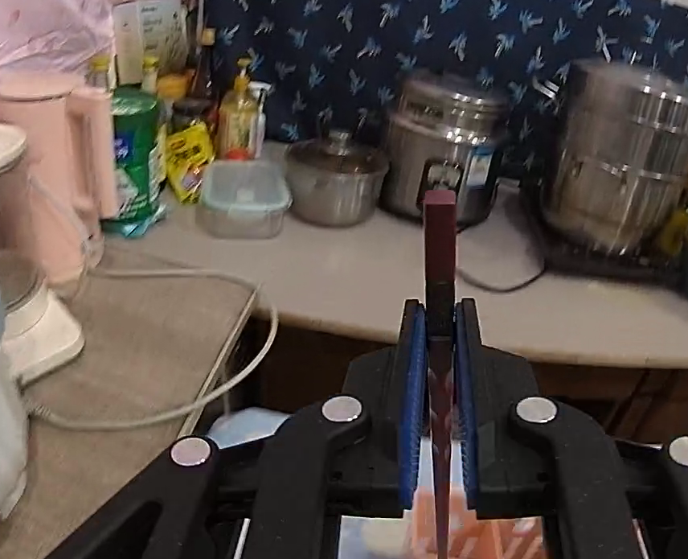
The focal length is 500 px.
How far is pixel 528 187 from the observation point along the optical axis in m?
1.079

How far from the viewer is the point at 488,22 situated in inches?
36.76

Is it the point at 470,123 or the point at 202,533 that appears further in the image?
the point at 470,123

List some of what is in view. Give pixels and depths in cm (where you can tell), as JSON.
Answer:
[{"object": "dark red chopstick", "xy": [440, 242]}, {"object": "pink kettle", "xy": [61, 162], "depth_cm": 51.3}]

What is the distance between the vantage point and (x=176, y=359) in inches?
20.51

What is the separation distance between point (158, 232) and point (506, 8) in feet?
2.752

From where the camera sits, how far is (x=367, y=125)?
1136mm

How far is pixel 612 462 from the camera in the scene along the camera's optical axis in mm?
61

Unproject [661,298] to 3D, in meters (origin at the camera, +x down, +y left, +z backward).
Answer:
(0.058, -0.573, -0.776)

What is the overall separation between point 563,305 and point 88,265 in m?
0.711

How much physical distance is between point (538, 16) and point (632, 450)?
109.2 cm

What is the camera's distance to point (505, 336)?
66.4cm

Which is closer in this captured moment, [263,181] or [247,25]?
[263,181]

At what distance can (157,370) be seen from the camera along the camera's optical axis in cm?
50.2

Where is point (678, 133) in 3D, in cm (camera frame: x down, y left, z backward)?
(-22.5, -54.8, -65.1)

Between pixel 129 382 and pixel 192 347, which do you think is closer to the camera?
pixel 129 382

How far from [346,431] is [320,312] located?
599 mm

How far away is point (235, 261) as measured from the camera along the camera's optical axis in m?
0.750
